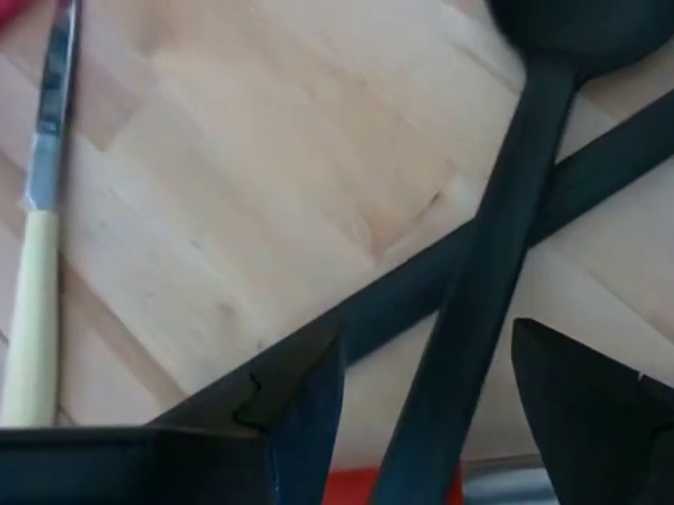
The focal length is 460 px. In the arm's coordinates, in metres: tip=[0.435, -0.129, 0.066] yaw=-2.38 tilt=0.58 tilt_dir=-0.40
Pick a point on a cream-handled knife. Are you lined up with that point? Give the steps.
Cream-handled knife: pixel (34, 302)
Spot straight below the gripper: (445, 336)
Gap right in the image ≈ -0.169 m
Gap up in the image ≈ 0.015 m
Image right, in the arm's axes = (cos(yaw), sin(yaw)) = (cos(-2.38), sin(-2.38)) = (-0.724, -0.690)
Image up, in the arm's axes = (-sin(yaw), cos(yaw)) = (0.690, -0.724)
Move = gap right * image right + gap up * image up = -0.169 * (-0.724, -0.690) + 0.015 * (0.690, -0.724) = (0.133, 0.106) m
New position = tip + move = (0.435, -0.129) + (0.133, 0.106) = (0.568, -0.023) m
Distance to move = sqrt(0.133^2 + 0.106^2) = 0.170 m
Lined up (within 0.02 m)? 0.170 >= 0.02, so no
